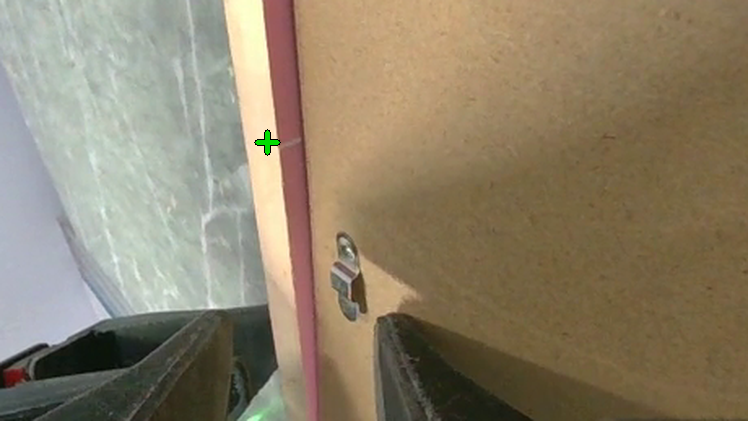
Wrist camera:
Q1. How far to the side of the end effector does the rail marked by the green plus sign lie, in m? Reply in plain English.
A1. 0.008m to the left, more or less.

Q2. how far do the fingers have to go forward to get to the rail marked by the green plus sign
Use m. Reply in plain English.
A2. 0.031m from the fingertips.

